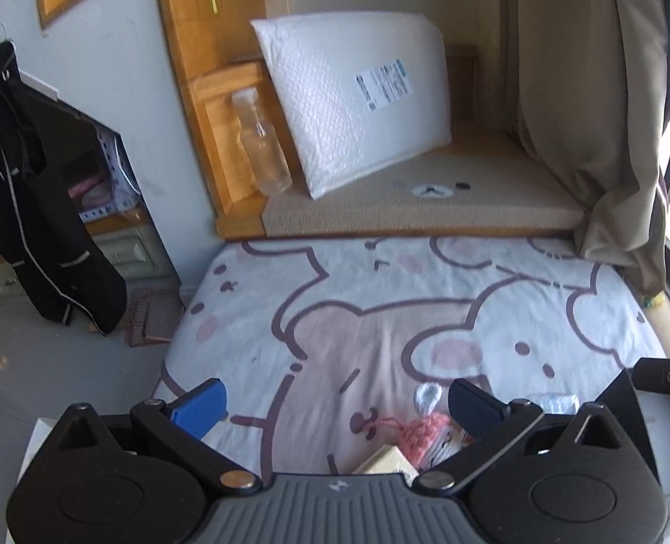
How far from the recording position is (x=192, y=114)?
16.52 inches

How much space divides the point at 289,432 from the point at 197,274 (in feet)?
1.394

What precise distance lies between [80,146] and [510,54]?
1.018 meters

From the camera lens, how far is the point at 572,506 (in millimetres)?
39

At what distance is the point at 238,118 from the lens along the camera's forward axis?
48.3cm

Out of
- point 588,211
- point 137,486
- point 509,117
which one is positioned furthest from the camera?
point 509,117

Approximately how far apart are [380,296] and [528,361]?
0.208 m

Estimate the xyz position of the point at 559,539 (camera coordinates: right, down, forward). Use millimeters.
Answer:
(38, 44, 33)

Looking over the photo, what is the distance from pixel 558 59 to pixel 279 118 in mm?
550

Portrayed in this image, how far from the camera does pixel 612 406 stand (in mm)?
245

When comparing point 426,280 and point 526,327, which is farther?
point 426,280

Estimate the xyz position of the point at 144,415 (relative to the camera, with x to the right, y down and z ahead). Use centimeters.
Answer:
(-5.4, 3.9, 7.7)

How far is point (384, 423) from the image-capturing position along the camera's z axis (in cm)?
28.5

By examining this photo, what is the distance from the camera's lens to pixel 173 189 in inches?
20.07

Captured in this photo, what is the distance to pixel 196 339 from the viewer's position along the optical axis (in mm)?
413

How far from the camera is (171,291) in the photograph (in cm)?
68.0

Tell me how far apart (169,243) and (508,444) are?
2.086 ft

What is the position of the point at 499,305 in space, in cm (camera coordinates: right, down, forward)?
(21.9, 4.1, 40.8)

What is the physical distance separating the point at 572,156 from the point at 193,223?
0.741 metres

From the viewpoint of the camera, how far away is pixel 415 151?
2.071 feet

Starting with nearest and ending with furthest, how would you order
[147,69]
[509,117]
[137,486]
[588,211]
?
[137,486], [147,69], [588,211], [509,117]

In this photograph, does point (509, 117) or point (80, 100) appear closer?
point (80, 100)
